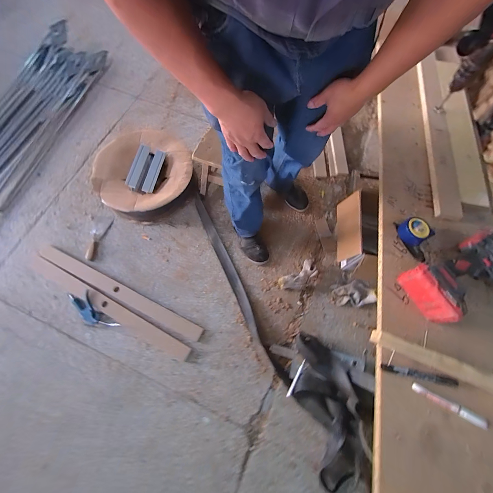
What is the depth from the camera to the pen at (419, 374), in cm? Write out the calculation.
Opposite edges: (381, 366), (458, 384)
Real size across the view ≈ 15.8 cm
Apparent size = √((458 − 381)² + (384 − 366)²) = 79 px
Focal length ≈ 240 px
Distance from the camera = focal length × real size ÷ apparent size = 240 × 15.8 ÷ 79 = 48.0 cm
